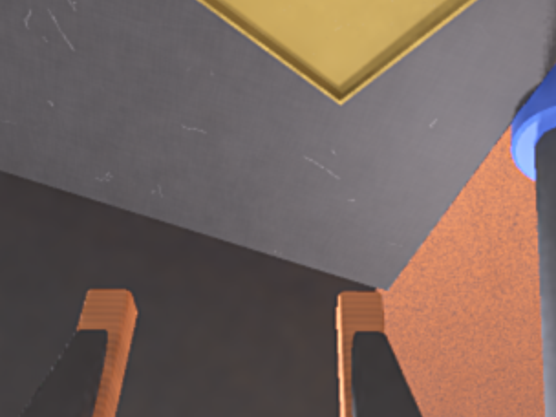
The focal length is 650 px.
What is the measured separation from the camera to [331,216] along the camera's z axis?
619 mm

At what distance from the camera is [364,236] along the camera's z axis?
63.2 centimetres

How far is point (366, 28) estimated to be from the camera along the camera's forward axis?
0.44 m

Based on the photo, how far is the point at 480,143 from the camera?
1.643 feet

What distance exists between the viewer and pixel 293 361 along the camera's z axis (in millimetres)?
733

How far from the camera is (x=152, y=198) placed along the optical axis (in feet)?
2.17

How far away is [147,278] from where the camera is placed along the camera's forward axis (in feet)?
2.47

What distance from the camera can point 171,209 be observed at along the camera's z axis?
2.199 ft

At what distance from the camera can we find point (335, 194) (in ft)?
1.94
